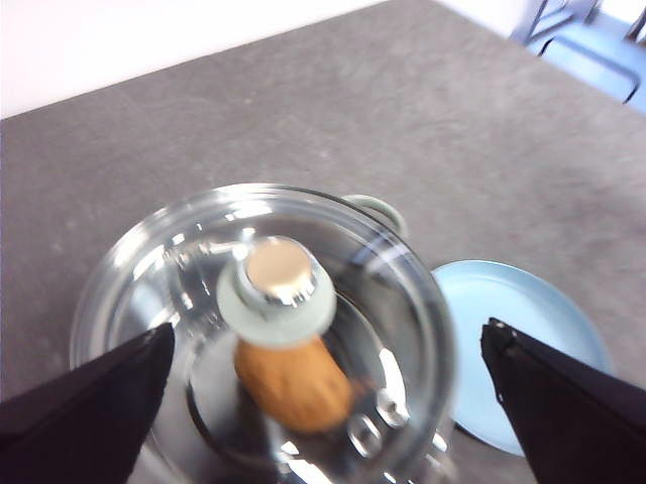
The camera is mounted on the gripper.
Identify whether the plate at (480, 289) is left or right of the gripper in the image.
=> right
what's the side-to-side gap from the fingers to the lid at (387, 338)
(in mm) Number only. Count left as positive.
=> -46
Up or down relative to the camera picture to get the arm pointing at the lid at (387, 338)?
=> down
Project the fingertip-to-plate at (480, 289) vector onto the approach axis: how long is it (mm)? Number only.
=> 343
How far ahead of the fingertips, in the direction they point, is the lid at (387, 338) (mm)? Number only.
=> 210
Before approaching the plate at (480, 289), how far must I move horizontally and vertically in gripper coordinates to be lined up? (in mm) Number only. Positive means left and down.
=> -167, 156
